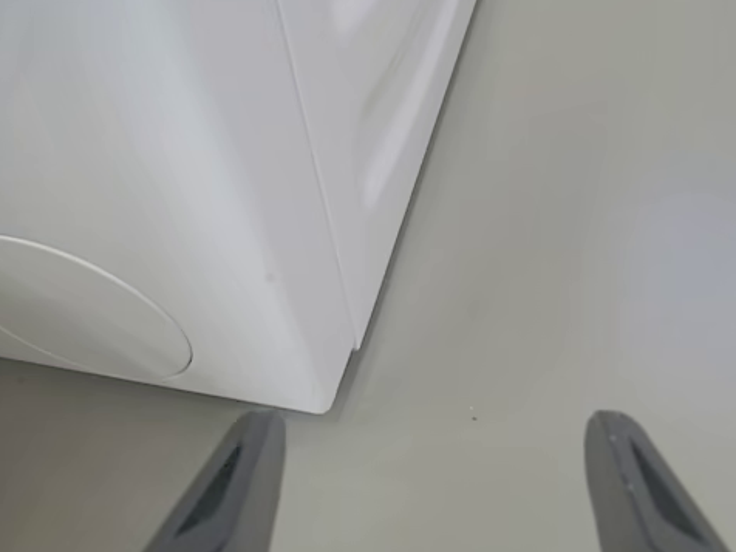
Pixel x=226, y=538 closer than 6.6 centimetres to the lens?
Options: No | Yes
No
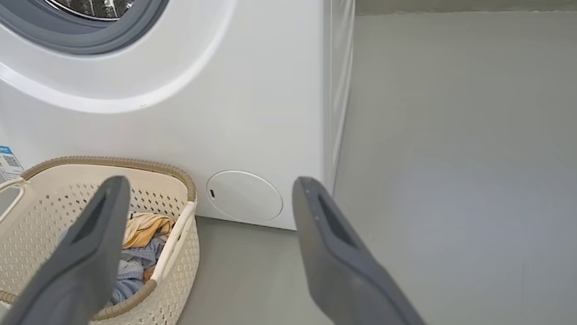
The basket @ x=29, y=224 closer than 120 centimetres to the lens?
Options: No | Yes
Yes
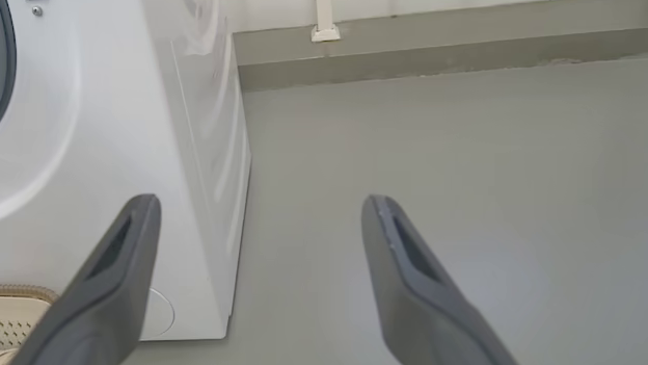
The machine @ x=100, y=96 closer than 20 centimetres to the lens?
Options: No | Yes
No
